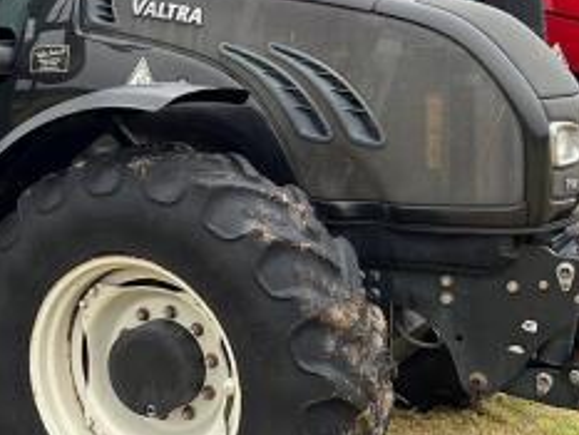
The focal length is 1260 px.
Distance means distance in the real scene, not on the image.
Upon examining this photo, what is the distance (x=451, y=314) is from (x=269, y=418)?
0.66m

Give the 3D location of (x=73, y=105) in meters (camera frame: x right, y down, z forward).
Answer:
(-0.55, -0.28, 3.18)

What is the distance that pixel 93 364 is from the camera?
338cm

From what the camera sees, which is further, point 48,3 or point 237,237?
point 48,3

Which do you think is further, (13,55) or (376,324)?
(13,55)

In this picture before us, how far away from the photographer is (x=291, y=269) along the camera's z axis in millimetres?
2986

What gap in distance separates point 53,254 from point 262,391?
64cm

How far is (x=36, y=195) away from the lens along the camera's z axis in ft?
10.6

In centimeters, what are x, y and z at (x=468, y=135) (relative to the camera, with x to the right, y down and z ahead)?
(45, -21, 335)

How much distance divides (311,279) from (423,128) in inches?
24.1

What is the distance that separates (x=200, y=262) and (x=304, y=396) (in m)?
0.39

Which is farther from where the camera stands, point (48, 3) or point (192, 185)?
point (48, 3)

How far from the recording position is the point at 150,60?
364 centimetres

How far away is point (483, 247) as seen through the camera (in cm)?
337

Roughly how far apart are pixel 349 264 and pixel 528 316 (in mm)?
510

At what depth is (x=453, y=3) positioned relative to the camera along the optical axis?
363 centimetres

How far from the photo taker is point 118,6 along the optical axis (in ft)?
12.2

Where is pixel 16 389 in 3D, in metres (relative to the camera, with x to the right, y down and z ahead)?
(-0.72, 0.46, 3.30)

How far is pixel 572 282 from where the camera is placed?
3291 mm

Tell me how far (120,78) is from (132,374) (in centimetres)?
92

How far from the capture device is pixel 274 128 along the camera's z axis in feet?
11.3
